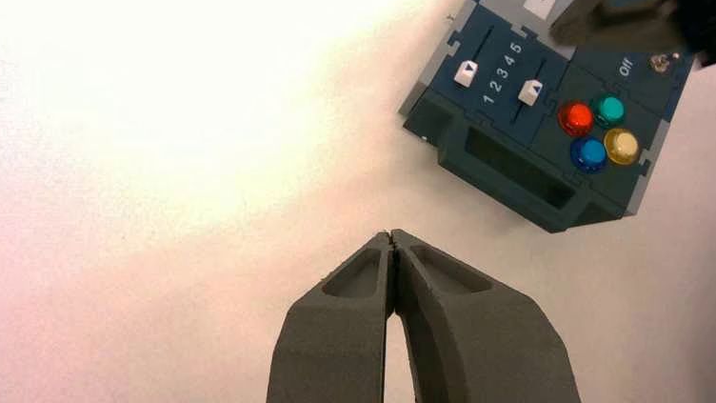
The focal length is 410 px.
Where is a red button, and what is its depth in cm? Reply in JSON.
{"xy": [576, 119], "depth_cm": 35.0}
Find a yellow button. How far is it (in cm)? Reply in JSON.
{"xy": [621, 143], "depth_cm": 35.2}
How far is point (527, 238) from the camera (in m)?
0.42
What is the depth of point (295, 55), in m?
0.43
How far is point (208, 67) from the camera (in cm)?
41.1
